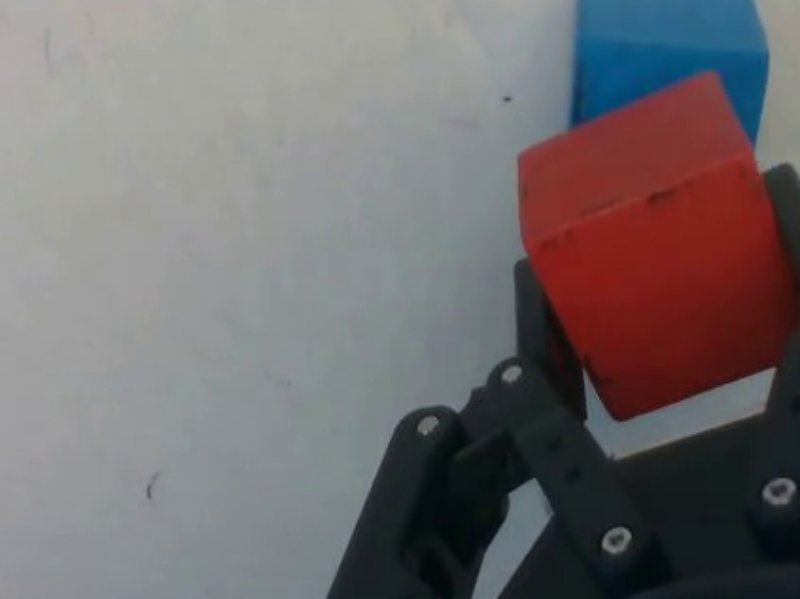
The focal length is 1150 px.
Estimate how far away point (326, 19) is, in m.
0.336
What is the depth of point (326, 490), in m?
0.449
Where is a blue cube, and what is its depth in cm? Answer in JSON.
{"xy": [666, 48], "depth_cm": 28.5}
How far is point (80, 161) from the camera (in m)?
0.368
